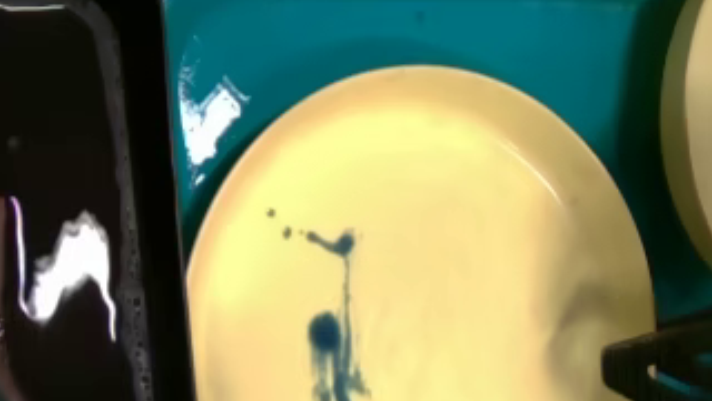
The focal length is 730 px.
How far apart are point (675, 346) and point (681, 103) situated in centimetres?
10.2

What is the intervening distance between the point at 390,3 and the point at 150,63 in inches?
4.05

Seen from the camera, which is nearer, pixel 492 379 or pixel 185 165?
pixel 185 165

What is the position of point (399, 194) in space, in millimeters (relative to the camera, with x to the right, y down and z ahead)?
(14, -2, 266)

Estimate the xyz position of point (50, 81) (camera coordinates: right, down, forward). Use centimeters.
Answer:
(-9.3, -3.7, 21.3)

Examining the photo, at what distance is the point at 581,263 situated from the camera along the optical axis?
29.6 cm

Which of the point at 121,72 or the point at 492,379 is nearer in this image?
the point at 121,72

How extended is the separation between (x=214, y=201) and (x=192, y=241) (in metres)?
0.017

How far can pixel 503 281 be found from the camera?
283 mm

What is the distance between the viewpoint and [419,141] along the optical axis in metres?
0.269

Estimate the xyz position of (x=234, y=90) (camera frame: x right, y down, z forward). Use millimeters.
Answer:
(-41, -37, 245)

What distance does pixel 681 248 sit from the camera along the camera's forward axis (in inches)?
12.96

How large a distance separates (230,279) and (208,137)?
48mm

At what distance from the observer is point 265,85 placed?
0.822ft

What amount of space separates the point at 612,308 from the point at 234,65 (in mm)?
172

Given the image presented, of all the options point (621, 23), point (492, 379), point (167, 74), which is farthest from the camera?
point (621, 23)

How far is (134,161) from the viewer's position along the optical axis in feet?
0.721

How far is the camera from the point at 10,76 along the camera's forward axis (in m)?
0.207

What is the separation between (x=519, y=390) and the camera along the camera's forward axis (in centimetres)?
28.2

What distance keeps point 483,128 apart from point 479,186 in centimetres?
2.1

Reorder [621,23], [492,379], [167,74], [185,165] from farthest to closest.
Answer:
[621,23], [492,379], [185,165], [167,74]

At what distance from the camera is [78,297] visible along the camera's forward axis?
21.1 centimetres
